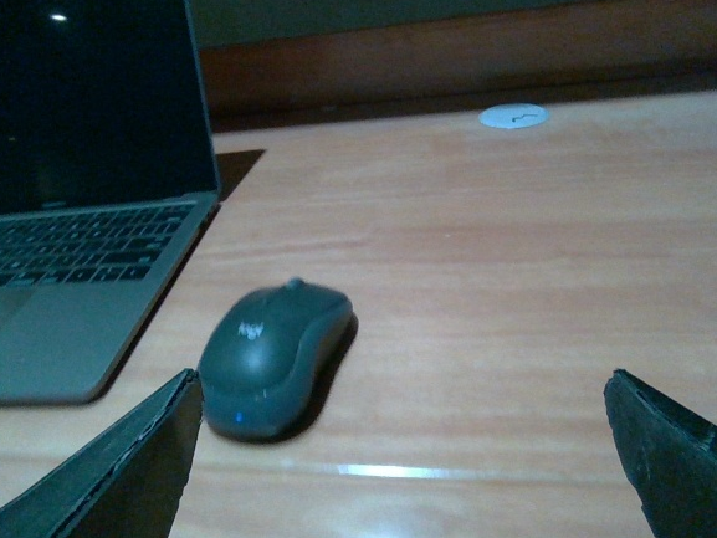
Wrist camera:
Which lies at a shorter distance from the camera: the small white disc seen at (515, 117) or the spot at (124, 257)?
The spot at (124, 257).
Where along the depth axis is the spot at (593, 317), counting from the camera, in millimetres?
263 millimetres.
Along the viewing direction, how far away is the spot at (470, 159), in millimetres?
446 millimetres.
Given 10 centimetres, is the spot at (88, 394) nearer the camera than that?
Nope.
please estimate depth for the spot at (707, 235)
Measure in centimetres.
31.3 centimetres.
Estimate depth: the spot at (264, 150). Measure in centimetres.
53.1 centimetres.
